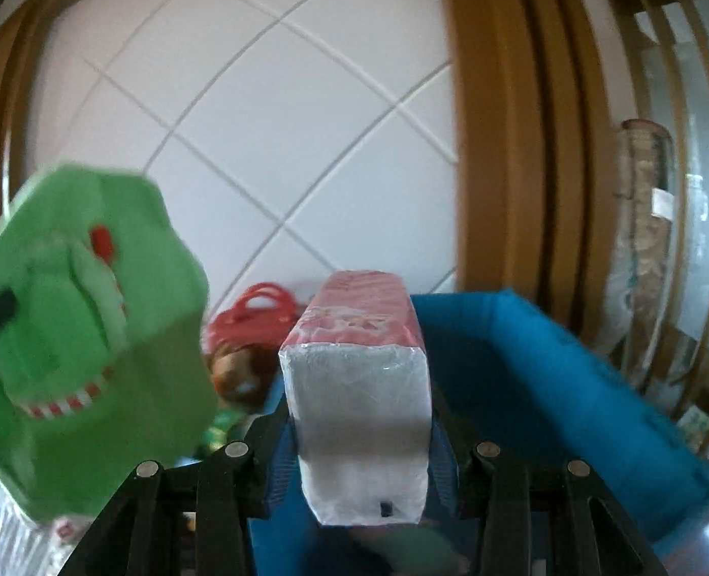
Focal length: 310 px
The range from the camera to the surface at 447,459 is 74 millimetres.
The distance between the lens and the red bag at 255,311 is 729 millimetres.
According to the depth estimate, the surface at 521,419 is 465 millimetres from the camera.
